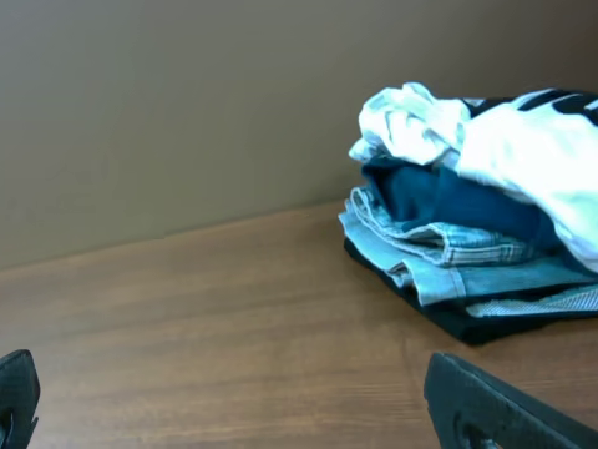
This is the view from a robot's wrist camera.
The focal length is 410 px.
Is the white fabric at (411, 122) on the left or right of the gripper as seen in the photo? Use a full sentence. Relative to the end effector, the white fabric at (411, 122) falls on the right.
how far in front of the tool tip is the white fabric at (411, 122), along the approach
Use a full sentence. Along the tool axis, the white fabric at (411, 122) sits beyond the tool tip by 307 mm.
